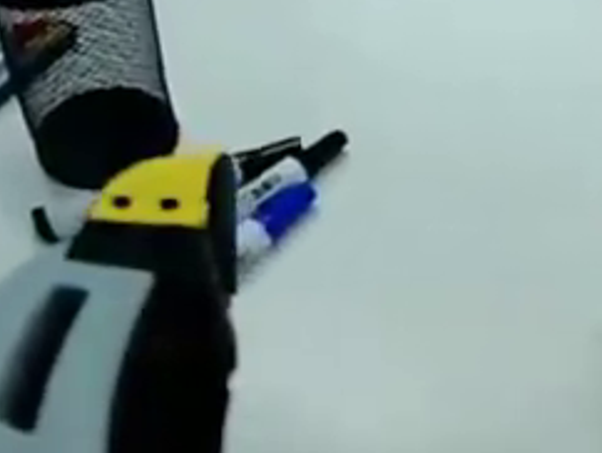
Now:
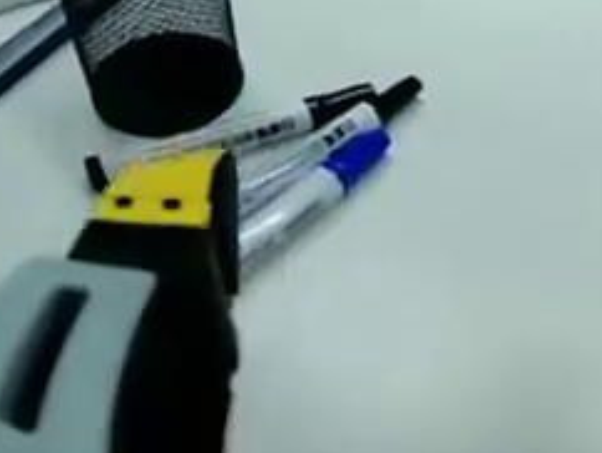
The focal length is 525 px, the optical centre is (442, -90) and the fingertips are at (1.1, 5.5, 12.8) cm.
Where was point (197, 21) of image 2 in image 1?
[132, 78]
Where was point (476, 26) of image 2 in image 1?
[407, 76]
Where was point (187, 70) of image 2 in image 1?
[124, 127]
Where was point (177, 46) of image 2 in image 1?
[114, 102]
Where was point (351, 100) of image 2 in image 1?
[279, 154]
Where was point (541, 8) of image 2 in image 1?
[473, 57]
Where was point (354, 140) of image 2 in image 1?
[280, 193]
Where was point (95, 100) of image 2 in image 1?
[39, 154]
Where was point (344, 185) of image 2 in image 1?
[272, 236]
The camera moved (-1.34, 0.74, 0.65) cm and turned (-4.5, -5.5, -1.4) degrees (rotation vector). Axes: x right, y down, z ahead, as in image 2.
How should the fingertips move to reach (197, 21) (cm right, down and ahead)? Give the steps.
Match in image 1: (132, 78)
Lens distortion: too large to triangulate
Depth by eye ≈ 19.2 cm
Right of the camera ≈ -9.9 cm
Down from the camera ≈ 4.5 cm
From the fingertips = (right, down, depth) - fingertips = (-9.9, 4.5, 19.2) - (1.1, 5.5, 12.8) = (-11.0, -1.0, 6.4) cm
If I closed now, would that point be between the fingertips? no
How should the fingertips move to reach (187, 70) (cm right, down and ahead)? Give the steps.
Match in image 1: (124, 127)
Lens distortion: too large to triangulate
Depth by eye ≈ 19.2 cm
Right of the camera ≈ -10.6 cm
Down from the camera ≈ 6.7 cm
From the fingertips = (right, down, depth) - fingertips = (-10.6, 6.7, 19.2) - (1.1, 5.5, 12.8) = (-11.7, 1.2, 6.4) cm
If I closed now, would that point be between the fingertips? no
